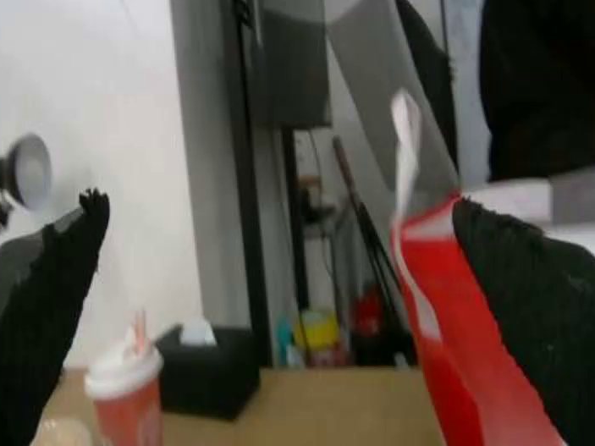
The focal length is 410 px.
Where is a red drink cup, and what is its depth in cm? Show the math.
Location: (129, 410)
Opposite edges: (87, 395), (159, 394)
Span in pixels = √((159 − 87)² + (395 − 394)²) = 72 px
True span ≈ 8.2 cm
Distance from the camera = focal length × true span / span in pixels = 410 × 8.2 / 72 = 46.7 cm
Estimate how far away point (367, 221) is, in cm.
299.5
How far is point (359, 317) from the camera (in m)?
2.870
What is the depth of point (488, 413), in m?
0.291
